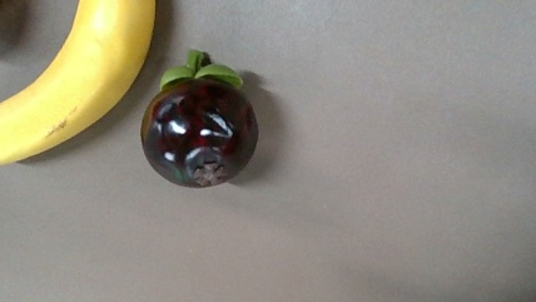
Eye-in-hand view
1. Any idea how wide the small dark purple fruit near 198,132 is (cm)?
Approximately 5.9 centimetres.
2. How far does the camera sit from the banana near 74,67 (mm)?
Approximately 261 millimetres.
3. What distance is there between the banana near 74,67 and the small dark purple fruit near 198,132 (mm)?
Approximately 85 millimetres.
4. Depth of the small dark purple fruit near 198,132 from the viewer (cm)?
Approximately 23.8 centimetres.
